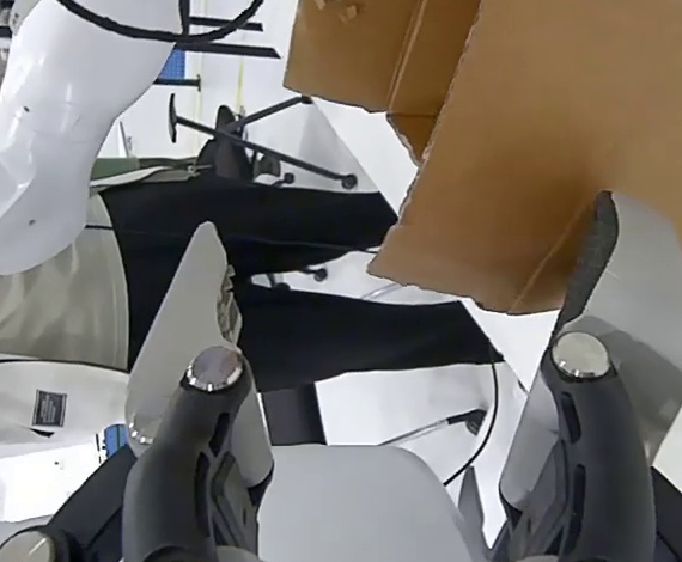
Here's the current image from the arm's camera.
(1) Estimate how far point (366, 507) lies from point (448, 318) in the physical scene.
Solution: 758 millimeters
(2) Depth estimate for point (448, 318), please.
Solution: 1111 millimeters
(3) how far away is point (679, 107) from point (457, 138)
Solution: 46 millimeters
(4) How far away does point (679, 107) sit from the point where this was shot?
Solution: 102 millimeters
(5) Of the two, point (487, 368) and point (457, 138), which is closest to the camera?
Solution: point (457, 138)
